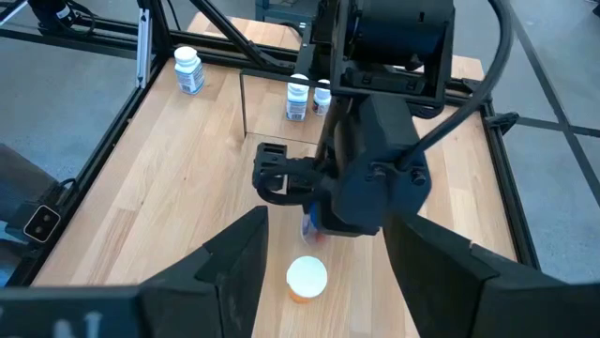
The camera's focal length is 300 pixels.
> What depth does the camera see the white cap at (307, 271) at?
34.9 cm
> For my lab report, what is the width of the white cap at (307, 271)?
4.5 cm
